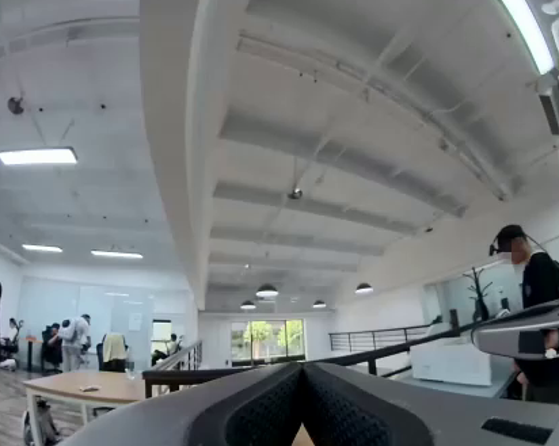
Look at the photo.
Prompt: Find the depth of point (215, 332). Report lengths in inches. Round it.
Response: 228 inches.

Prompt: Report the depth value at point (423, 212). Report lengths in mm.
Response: 4578 millimeters.

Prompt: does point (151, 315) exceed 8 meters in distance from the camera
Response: No.

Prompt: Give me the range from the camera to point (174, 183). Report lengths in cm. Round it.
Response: 134 centimeters.

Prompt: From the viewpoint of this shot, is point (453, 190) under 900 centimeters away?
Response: Yes.

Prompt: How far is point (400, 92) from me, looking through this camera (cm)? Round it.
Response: 189 centimeters.

